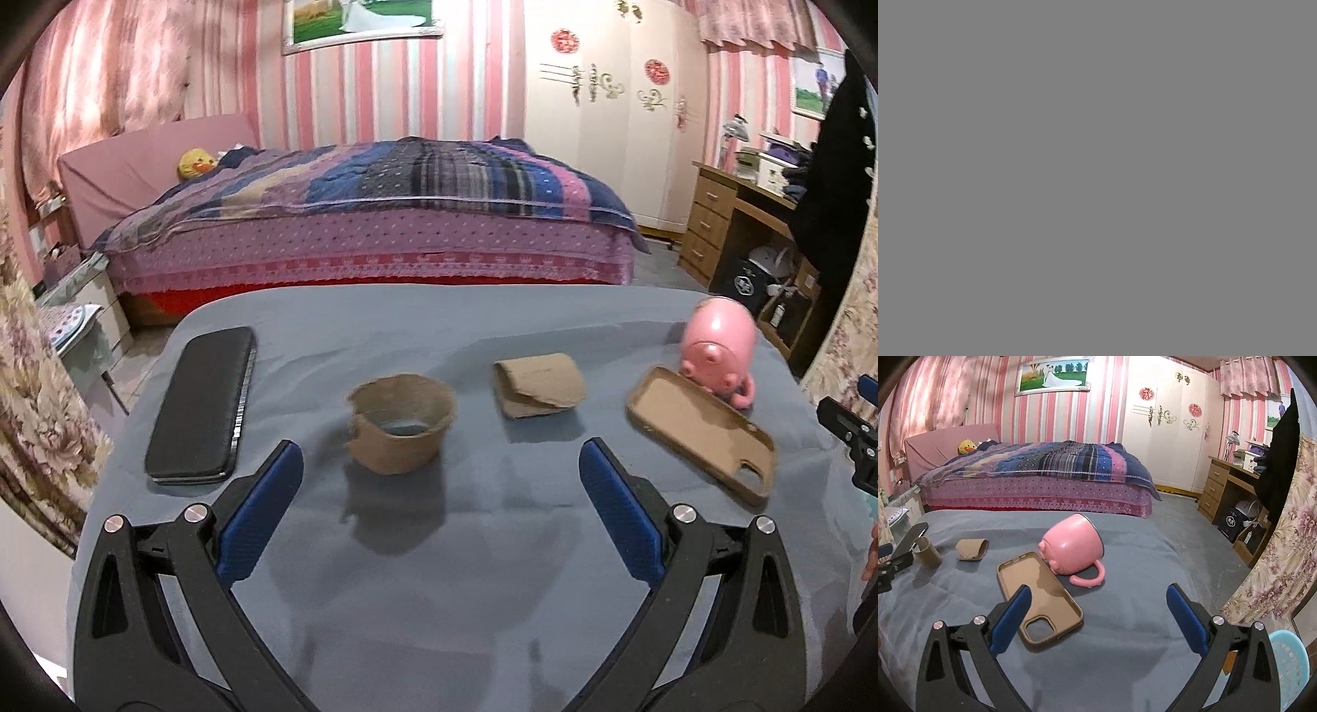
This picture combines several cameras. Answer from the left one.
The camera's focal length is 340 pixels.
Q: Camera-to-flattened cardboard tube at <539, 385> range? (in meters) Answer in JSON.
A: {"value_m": 0.215}
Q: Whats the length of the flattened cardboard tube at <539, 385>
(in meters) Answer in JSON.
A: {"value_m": 0.063}
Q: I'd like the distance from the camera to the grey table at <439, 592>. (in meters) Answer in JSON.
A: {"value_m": 0.136}
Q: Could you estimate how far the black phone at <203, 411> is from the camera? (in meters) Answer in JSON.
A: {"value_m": 0.202}
